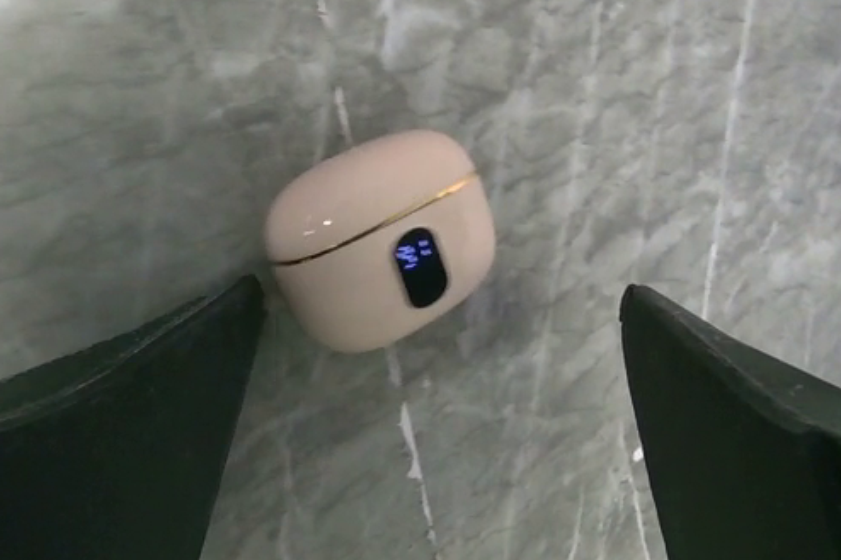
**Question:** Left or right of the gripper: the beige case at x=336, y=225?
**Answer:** Left

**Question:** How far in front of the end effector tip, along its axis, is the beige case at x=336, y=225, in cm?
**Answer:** 0.6 cm

